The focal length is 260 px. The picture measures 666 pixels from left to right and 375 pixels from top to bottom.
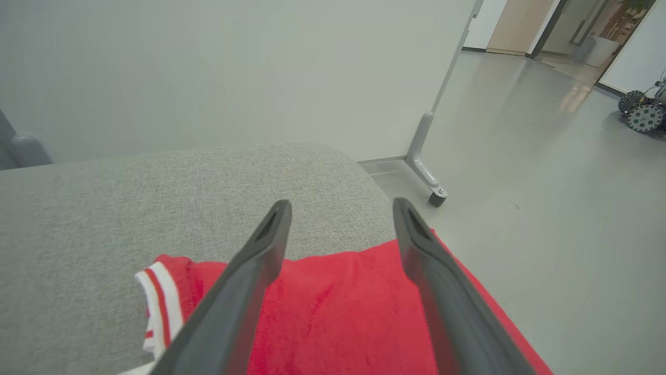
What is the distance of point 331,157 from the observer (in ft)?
1.131

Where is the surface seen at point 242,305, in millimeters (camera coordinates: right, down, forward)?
(-23, 31, 66)

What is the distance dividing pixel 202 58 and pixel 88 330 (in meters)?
0.485

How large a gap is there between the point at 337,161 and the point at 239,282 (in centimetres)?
28.0

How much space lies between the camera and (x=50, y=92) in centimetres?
42.5

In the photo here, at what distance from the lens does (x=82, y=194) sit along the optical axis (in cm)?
22.6

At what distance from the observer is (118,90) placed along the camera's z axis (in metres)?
0.464

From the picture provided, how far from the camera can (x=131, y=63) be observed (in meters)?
0.446

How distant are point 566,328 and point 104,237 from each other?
3.055ft

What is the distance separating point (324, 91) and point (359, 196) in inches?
16.15

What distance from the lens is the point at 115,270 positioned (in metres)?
0.174

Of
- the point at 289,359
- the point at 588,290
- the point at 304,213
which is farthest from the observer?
the point at 588,290

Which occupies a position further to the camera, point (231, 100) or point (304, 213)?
point (231, 100)

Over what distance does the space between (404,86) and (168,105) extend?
56.3cm

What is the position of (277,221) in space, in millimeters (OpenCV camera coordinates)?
(-20, 13, 93)

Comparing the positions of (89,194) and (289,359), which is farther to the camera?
(89,194)

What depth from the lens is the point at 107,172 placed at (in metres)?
0.255

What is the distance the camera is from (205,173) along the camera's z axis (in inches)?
10.77

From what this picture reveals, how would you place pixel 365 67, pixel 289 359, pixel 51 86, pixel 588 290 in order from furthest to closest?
pixel 588 290, pixel 365 67, pixel 51 86, pixel 289 359

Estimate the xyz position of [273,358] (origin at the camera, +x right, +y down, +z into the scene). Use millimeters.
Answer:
(-31, 91, 133)

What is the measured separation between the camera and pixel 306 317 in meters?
0.151

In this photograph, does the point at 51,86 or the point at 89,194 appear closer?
the point at 89,194

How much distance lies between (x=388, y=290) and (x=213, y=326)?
0.459 feet
